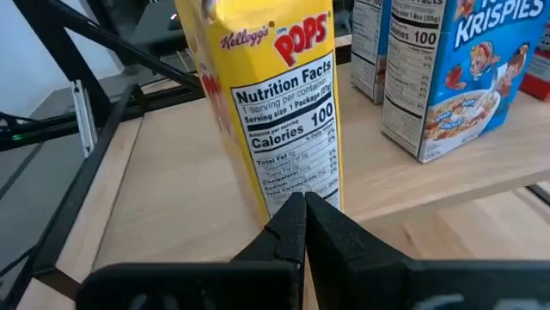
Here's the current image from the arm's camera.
Question: Which would the camera see as farther away: the spot at (x=463, y=269) or the spot at (x=516, y=59)?
A: the spot at (x=463, y=269)
B: the spot at (x=516, y=59)
Answer: B: the spot at (x=516, y=59)

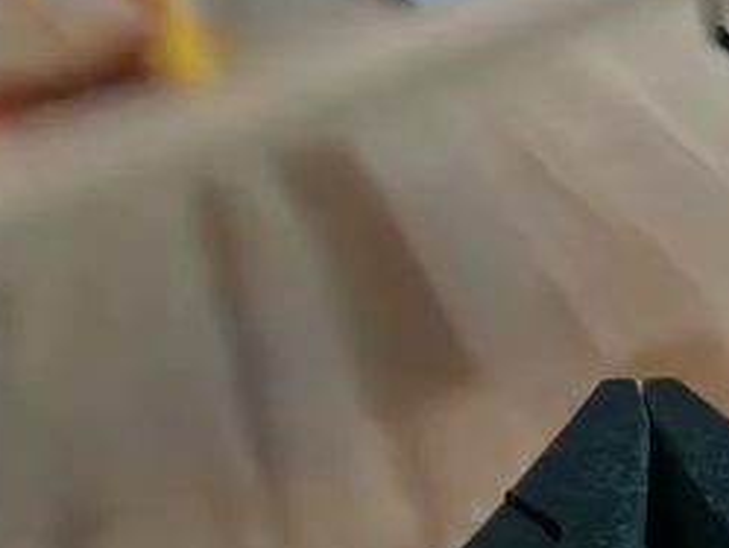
Question: Which would the camera see as farther away: the spot at (x=42, y=13) or the spot at (x=326, y=212)?
A: the spot at (x=42, y=13)
B: the spot at (x=326, y=212)
Answer: B: the spot at (x=326, y=212)

